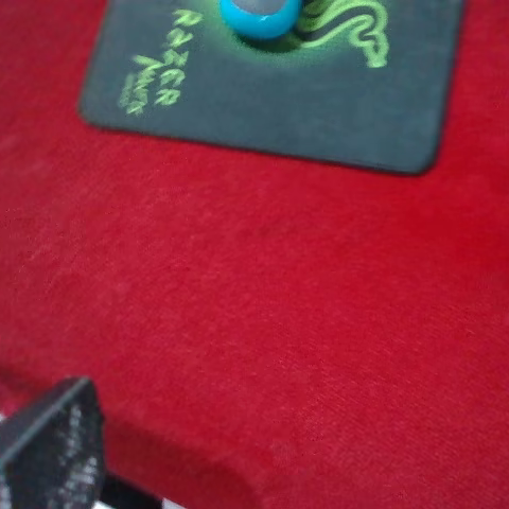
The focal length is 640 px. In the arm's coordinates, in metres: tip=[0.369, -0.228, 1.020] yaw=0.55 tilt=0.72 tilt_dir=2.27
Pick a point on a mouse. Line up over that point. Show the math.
Mouse: at (263, 20)
Where the gripper would land: (374, 449)
Gap right in the picture ~ -0.063 m
Gap up in the picture ~ 0.268 m
Picture right, in the arm's axes = (cos(yaw), sin(yaw)) = (cos(0.55), sin(0.55)) = (0.853, 0.523)
Picture up, in the arm's axes = (-sin(yaw), cos(yaw)) = (-0.523, 0.853)
Move = gap right * picture right + gap up * picture up = -0.063 * (0.853, 0.523) + 0.268 * (-0.523, 0.853) = (-0.194, 0.196) m
New position = tip + move = (0.369, -0.228) + (-0.194, 0.196) = (0.175, -0.032) m
Distance to move = sqrt((-0.194)**2 + 0.196**2) = 0.276 m
Lined up already (within 0.02 m)? 0.276 >= 0.02, so no
